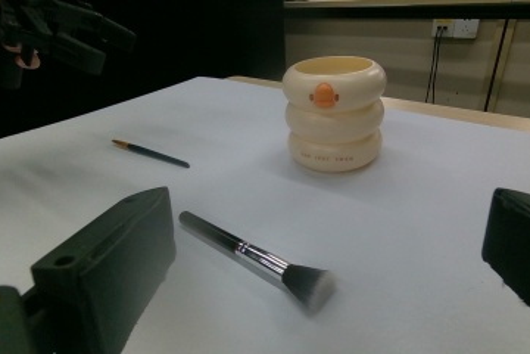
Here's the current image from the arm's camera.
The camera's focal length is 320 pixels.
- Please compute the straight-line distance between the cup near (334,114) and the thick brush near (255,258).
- The straight-line distance between the cup near (334,114) and the thick brush near (255,258) is 5.8 inches.
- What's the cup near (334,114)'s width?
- The cup near (334,114) is roughly 3.8 inches across.
